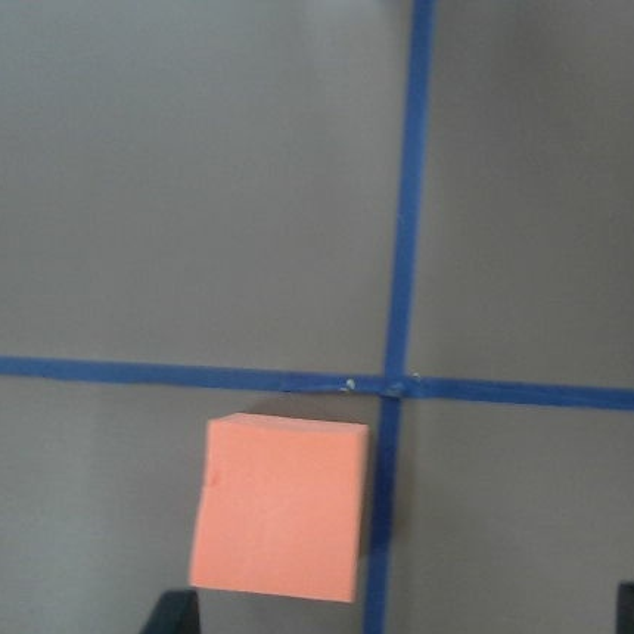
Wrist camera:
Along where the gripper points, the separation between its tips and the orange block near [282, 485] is 3 in.
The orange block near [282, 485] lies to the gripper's left.
